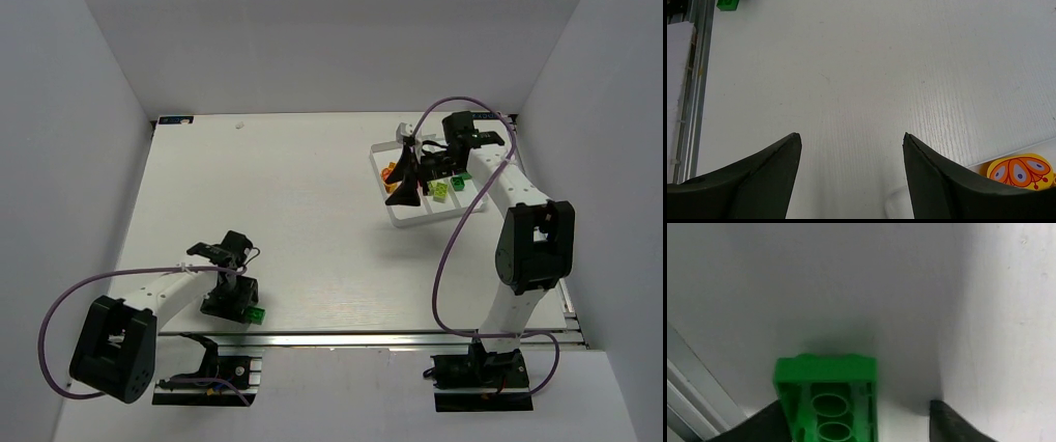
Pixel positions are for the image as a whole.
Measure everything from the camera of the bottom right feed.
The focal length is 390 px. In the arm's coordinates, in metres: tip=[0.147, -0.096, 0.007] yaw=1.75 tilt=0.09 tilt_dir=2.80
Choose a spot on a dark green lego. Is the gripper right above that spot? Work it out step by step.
Dark green lego: pixel (829, 415)
Spot straight below the gripper: (859, 408)
Offset right in the image ≈ -0.010 m
Offset up in the image ≈ 0.014 m
Image right, in the arm's axes = (cos(yaw), sin(yaw)) = (cos(1.75), sin(1.75)) = (-0.178, 0.984)
Image up, in the arm's axes = (-sin(yaw), cos(yaw)) = (-0.984, -0.178)
Move = offset right × image right + offset up × image up = -0.010 × (-0.178, 0.984) + 0.014 × (-0.984, -0.178) = (-0.012, -0.012) m
Target = tip + move = (0.147, -0.096) + (-0.012, -0.012) = (0.135, -0.108) m
Length of the move = √((-0.012)² + (-0.012)²) = 0.017 m
Lined up (within 0.02 m)? 0.017 < 0.02, so yes
